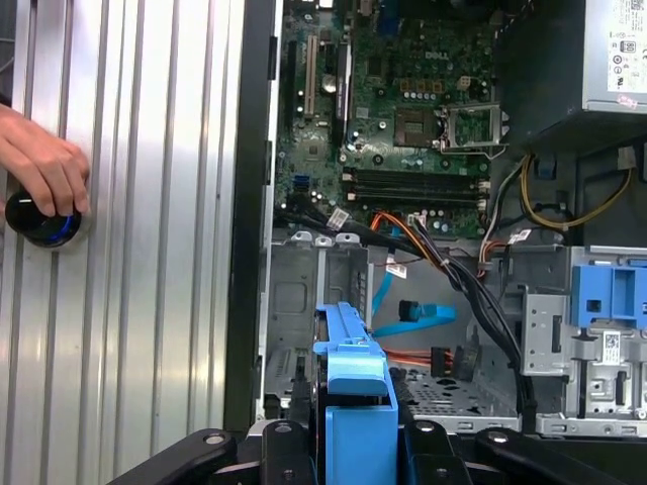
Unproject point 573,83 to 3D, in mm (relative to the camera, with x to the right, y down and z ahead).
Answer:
(201, -130, 315)

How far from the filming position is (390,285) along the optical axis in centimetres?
41.7

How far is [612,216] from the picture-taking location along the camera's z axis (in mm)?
388

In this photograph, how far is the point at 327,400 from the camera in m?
0.122

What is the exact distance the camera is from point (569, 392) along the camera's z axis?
0.978 feet

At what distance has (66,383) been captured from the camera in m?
0.441

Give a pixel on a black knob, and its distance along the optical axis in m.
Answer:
(40,217), 0.395 m

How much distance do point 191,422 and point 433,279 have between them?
310 mm

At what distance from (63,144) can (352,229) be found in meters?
0.319

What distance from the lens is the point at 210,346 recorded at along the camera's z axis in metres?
0.451

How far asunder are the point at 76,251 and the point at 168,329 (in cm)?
13.6

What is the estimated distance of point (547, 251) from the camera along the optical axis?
1.056ft

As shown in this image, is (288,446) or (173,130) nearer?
(288,446)

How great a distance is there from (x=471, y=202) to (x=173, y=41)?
380mm

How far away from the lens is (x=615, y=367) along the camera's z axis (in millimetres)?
300

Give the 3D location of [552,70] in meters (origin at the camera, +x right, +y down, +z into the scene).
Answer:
(0.202, -0.154, 0.346)

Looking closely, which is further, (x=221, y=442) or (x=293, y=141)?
(x=293, y=141)

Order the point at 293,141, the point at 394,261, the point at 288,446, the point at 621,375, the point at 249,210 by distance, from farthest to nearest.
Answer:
the point at 293,141 > the point at 394,261 > the point at 621,375 > the point at 249,210 > the point at 288,446
